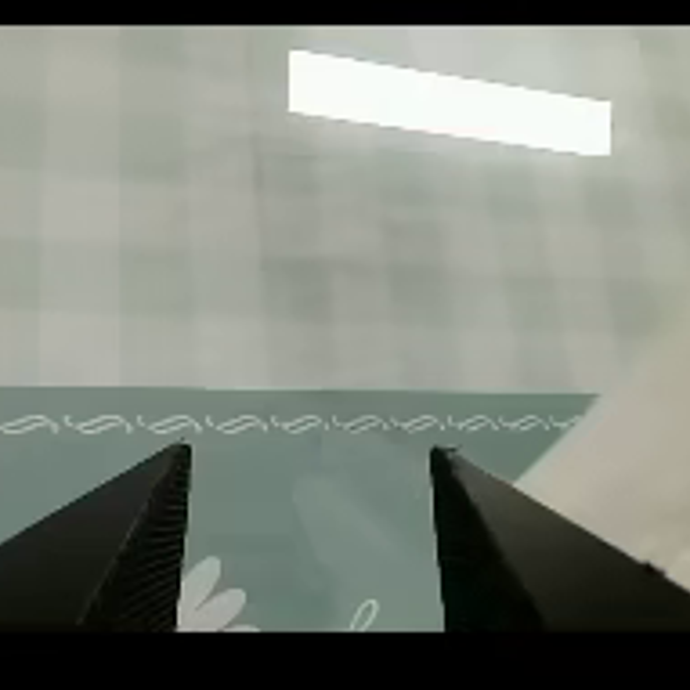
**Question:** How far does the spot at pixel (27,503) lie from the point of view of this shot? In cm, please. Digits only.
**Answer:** 38.6

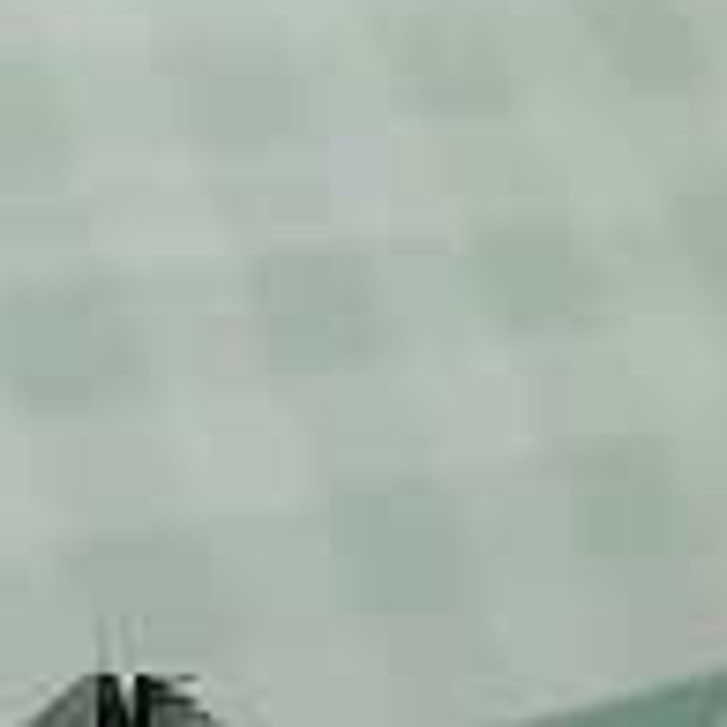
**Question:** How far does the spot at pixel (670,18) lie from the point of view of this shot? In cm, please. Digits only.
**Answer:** 64.0

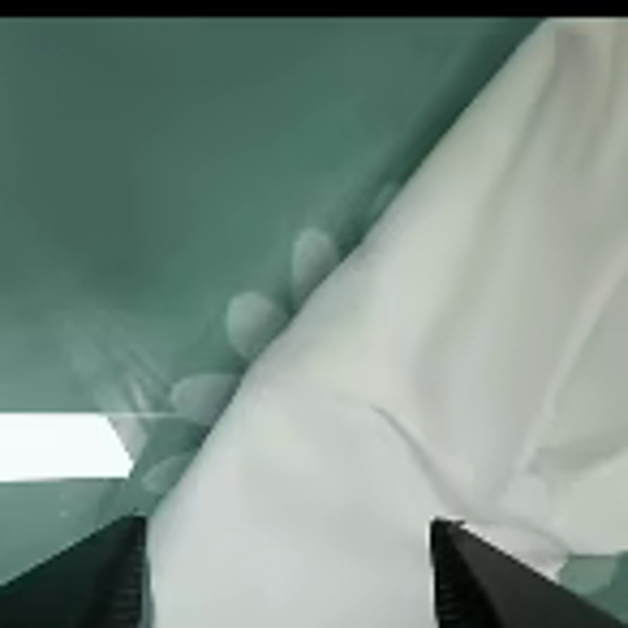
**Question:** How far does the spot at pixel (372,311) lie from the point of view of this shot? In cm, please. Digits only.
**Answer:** 24.4

